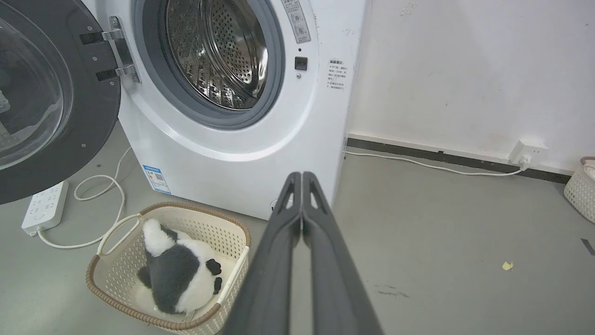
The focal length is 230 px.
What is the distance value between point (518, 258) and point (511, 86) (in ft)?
1.828

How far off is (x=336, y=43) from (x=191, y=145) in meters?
0.435

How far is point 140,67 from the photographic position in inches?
20.13

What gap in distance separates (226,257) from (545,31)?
1.133m

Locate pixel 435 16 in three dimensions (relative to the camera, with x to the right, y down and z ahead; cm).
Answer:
(43.8, -46.8, 69.9)

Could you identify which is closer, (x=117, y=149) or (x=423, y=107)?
(x=423, y=107)

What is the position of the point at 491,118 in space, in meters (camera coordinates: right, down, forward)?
(0.721, -0.170, 0.824)

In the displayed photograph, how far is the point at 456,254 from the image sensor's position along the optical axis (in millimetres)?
636

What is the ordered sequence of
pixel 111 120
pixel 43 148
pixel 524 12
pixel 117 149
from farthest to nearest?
pixel 117 149, pixel 524 12, pixel 111 120, pixel 43 148

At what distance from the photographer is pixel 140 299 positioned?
1.688ft

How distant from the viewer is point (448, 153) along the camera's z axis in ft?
3.081

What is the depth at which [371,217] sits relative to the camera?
746 mm

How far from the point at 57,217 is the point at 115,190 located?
0.177m

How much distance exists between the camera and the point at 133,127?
611 millimetres

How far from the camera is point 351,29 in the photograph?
0.334 meters

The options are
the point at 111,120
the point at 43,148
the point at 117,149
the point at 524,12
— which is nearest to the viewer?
the point at 43,148

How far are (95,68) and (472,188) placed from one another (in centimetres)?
119.1

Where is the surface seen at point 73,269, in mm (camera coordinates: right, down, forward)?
(-595, 278, 576)

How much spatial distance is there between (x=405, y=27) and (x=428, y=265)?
740mm

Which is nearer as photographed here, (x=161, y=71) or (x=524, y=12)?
(x=161, y=71)

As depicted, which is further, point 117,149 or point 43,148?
point 117,149

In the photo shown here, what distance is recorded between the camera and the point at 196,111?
0.548m

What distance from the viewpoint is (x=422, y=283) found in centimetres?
57.3
